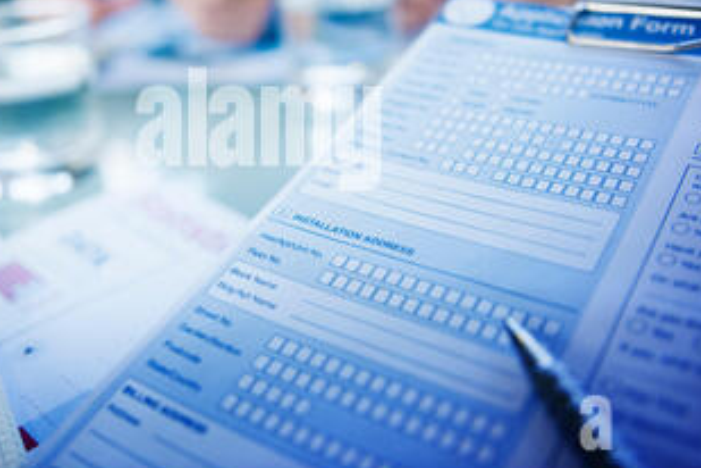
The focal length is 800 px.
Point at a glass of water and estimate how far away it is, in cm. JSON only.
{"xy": [23, 96], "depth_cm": 44.4}
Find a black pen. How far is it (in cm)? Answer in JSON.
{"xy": [568, 403], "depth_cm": 21.5}
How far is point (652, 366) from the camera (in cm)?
22.0
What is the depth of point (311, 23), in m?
0.516
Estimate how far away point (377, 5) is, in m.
0.527
